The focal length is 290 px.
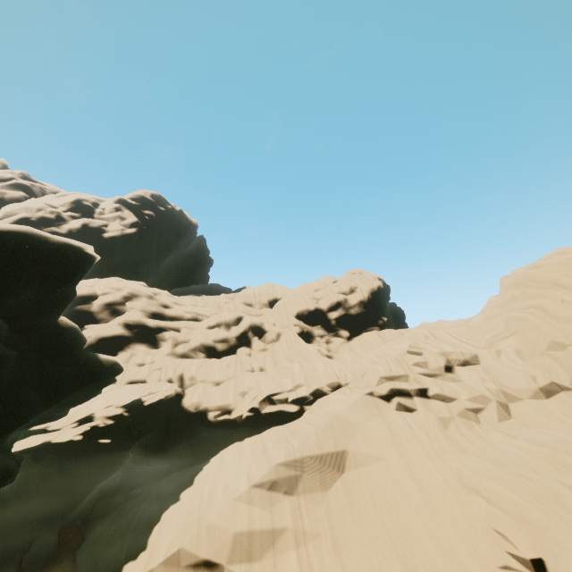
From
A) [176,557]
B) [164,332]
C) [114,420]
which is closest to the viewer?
[176,557]

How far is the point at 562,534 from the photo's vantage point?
30.1 ft

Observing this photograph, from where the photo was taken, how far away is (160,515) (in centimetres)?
1614

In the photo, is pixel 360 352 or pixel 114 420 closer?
pixel 114 420

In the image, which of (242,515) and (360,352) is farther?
(360,352)

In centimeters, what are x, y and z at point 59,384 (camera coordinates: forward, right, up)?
(862, -683, -298)

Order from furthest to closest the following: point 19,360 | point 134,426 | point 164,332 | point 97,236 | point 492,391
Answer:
point 97,236 → point 164,332 → point 134,426 → point 492,391 → point 19,360

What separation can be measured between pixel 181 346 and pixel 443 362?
2285 centimetres

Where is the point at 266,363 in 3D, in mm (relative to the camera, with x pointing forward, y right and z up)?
(26859, -1805, -7260)

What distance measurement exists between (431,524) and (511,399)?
872cm

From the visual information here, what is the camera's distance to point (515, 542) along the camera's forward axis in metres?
9.70

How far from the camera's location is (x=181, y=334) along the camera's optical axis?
2941cm

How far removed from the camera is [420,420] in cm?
1627

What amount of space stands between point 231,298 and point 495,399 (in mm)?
37201

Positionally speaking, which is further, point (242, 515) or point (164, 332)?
point (164, 332)

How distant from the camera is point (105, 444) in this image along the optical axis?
1705cm

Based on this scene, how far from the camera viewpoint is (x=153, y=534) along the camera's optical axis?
49.3ft

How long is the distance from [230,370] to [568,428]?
69.0ft

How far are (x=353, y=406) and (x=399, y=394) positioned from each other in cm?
302

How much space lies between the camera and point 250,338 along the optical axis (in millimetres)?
29609

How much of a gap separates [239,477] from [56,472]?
38.0 ft

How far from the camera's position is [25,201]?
168 feet

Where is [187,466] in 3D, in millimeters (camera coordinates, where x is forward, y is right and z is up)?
(23391, -8077, -14729)
